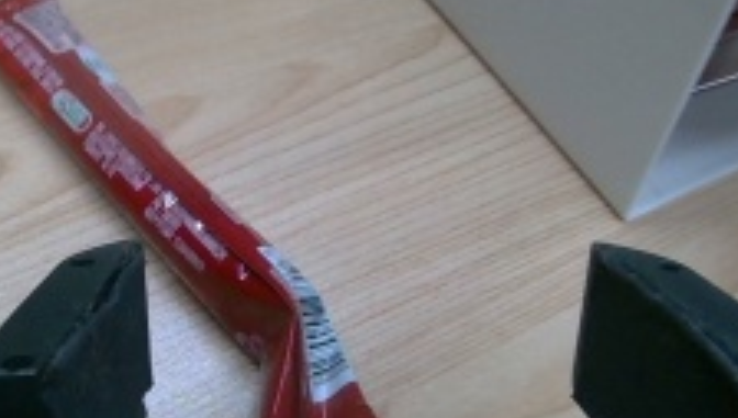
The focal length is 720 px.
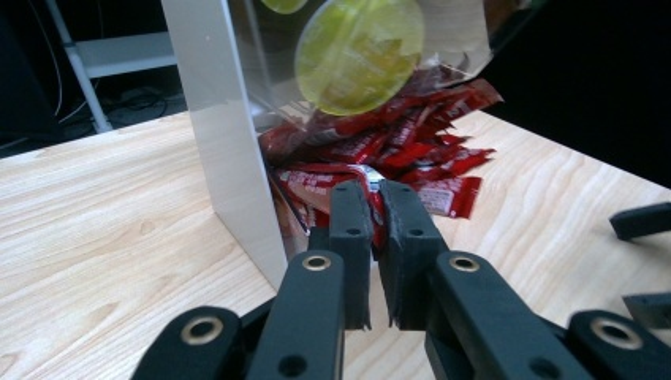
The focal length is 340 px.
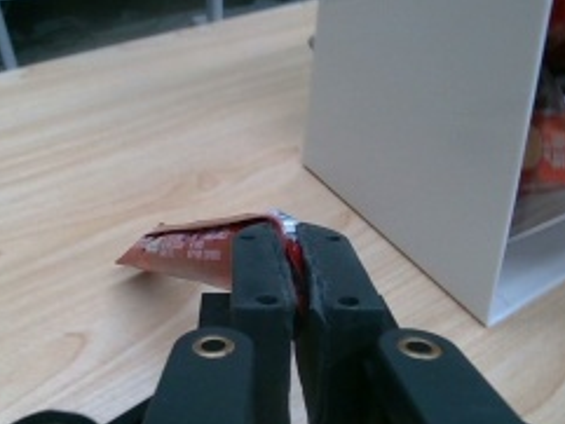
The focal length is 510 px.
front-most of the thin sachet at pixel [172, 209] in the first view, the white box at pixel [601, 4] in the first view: The thin sachet.
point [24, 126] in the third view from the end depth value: 168 mm.
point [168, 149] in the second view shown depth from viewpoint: 359 mm.
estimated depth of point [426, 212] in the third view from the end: 184 mm.
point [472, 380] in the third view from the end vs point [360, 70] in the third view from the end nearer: Point [472, 380] in the third view from the end.
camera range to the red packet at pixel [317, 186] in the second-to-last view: 152 mm.
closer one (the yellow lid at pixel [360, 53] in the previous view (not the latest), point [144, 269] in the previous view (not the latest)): The yellow lid at pixel [360, 53] in the previous view (not the latest).
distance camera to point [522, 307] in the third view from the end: 174 mm.
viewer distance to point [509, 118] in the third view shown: 168 mm.
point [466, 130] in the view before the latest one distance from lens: 420 mm.
